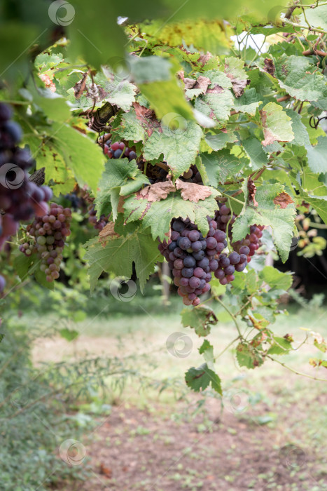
<question>In the real world, how wide is the purple grape bunch at pixel x=206, y=254? (Unit: centimeters) Roughly is fine.</question>
<answer>14</answer>
<question>What's the biggest dimension of the green grape leaf at pixel x=169, y=212? (Unit: centimeters) Roughly is fine.</question>
<answer>11</answer>
<question>Checking: how far is the green grape leaf at pixel x=169, y=212 from my camera right now? (Unit: centimeters) Roughly is fine.</question>
<answer>89</answer>
